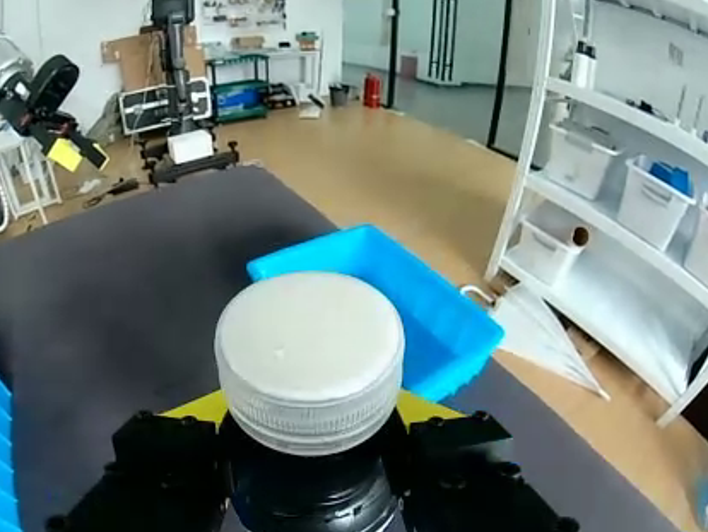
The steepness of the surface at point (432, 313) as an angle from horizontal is 84°.
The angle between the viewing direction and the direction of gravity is 53°.
